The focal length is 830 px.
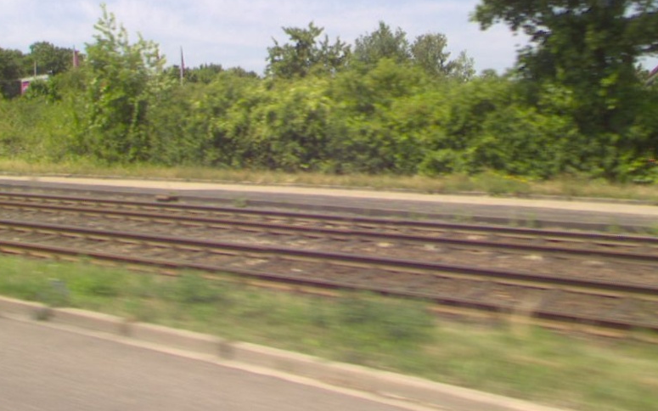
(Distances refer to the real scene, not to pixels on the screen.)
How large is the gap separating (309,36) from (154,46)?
2027 cm

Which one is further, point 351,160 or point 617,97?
point 351,160

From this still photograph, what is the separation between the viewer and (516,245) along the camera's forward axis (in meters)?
10.9

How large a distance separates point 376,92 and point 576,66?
590 centimetres

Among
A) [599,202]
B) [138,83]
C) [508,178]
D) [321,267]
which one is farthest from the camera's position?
[138,83]

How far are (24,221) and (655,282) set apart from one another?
10.1 metres

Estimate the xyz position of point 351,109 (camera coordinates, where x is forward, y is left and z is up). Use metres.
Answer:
(23.85, -0.63, 2.67)

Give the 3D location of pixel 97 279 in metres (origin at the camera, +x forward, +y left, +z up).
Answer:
(7.39, 2.07, -0.63)

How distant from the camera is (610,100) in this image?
63.5 feet

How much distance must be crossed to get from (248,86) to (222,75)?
3.08ft

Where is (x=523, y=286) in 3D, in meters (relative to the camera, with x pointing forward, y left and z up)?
(8.77, -1.98, -0.78)

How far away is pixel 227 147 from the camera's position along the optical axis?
26333 millimetres

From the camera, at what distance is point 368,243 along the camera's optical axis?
12165mm

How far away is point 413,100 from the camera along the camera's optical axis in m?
23.3

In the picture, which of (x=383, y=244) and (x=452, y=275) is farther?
(x=383, y=244)

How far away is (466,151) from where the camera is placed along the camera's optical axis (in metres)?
21.8

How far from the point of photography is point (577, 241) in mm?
11975

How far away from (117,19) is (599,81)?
17.3m

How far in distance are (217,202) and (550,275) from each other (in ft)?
31.1

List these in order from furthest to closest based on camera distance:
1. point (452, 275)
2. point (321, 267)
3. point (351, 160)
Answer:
point (351, 160)
point (321, 267)
point (452, 275)

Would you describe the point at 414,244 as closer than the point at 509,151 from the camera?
Yes

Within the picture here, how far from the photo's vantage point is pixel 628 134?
1954 cm

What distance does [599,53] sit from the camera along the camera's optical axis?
19868mm
